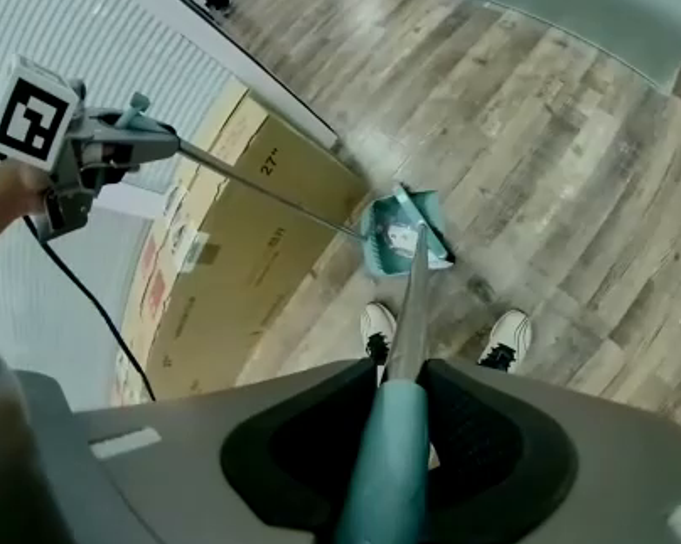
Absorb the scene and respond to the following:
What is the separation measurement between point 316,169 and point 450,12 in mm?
913

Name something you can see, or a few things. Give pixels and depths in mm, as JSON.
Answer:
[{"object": "dustpan", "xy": [405, 228], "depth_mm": 729}]

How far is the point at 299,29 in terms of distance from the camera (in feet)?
3.661

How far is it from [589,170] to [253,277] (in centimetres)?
100.4

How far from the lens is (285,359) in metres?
0.990

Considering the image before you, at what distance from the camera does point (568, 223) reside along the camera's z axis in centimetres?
47.6

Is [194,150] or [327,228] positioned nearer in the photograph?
[194,150]

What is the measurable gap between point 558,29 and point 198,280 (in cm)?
138.9

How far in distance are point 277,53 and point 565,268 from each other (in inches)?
69.08

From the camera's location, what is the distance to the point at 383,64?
0.797 meters

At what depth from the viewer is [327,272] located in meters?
0.887

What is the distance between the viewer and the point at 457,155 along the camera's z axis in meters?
0.644

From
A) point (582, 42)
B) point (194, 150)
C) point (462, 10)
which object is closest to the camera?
point (194, 150)

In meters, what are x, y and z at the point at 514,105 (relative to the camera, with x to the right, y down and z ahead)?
(0.506, -0.503, 0.540)

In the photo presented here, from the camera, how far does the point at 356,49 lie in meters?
0.876

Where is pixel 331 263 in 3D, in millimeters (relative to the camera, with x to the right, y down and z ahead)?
(-32, -28, 880)

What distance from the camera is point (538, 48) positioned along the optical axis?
0.473m
